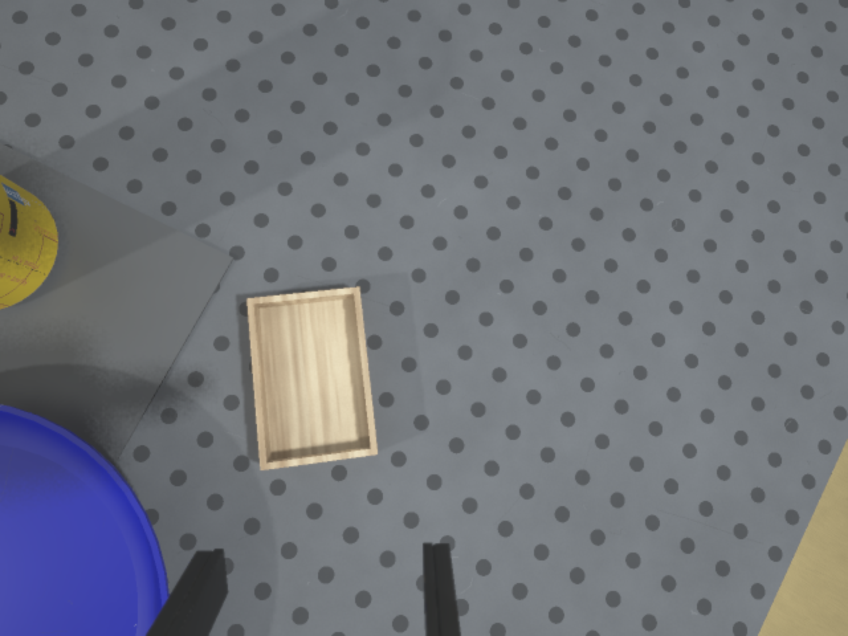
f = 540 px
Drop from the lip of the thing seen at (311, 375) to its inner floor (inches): 0.5 in
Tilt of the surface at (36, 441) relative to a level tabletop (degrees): 32°
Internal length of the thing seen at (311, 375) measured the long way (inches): 3.0 in
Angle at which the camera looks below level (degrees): 80°
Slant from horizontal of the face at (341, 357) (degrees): 0°
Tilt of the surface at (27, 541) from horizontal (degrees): 0°
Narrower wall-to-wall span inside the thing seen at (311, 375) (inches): 1.9 in
